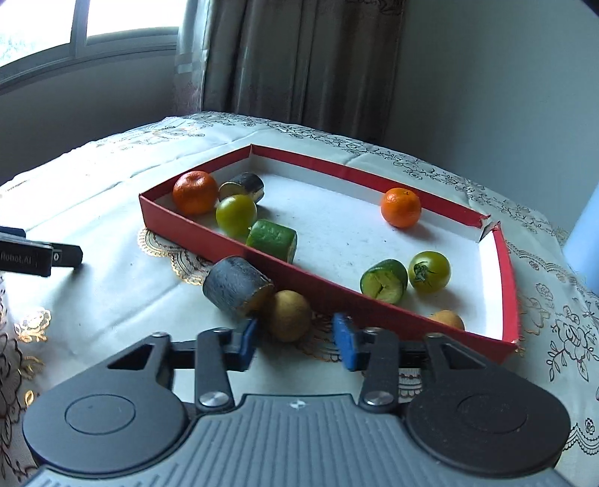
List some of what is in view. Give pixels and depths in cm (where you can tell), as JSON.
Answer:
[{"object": "dark cut cylinder", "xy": [232, 289], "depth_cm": 15.2}, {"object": "small tan round fruit", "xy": [290, 317], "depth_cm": 14.9}, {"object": "blue jug", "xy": [584, 240]}, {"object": "red tray", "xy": [180, 221], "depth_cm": 19.6}]

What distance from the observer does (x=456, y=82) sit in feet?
2.715

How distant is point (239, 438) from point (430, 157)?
1.234 m

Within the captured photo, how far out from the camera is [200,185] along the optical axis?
0.780ft

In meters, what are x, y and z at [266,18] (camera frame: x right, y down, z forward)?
(-0.091, -0.678, 0.610)

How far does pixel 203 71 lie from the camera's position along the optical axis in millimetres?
644

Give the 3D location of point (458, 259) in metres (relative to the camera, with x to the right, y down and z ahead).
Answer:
(0.160, 0.009, 0.247)

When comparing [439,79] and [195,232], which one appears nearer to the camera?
[195,232]

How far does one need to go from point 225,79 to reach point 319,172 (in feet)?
1.945

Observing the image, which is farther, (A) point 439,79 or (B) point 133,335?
(A) point 439,79

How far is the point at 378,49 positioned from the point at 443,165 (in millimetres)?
575

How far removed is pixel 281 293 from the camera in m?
0.158

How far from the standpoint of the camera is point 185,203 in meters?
0.236

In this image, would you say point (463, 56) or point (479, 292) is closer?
point (479, 292)

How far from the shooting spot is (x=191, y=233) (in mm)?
197

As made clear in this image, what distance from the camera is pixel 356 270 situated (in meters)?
0.219

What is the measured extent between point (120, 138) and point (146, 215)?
15.68 inches

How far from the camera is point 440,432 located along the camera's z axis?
0.042 m
